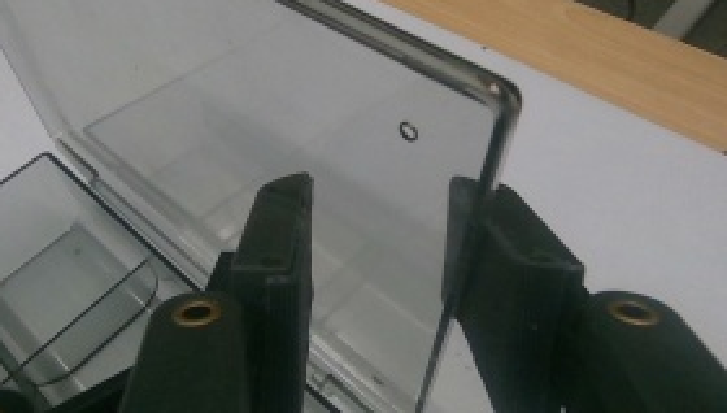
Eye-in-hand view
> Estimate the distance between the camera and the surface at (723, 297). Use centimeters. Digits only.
23.6
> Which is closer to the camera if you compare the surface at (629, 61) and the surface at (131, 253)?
surface at (131, 253)
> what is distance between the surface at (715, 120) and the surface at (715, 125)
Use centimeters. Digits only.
0.4
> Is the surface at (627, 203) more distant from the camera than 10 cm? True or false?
true
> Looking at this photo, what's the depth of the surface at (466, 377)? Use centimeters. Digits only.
21.6
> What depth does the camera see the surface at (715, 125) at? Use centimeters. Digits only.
31.4
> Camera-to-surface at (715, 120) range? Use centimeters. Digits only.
31.7
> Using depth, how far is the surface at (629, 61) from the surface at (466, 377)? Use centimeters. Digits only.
23.2
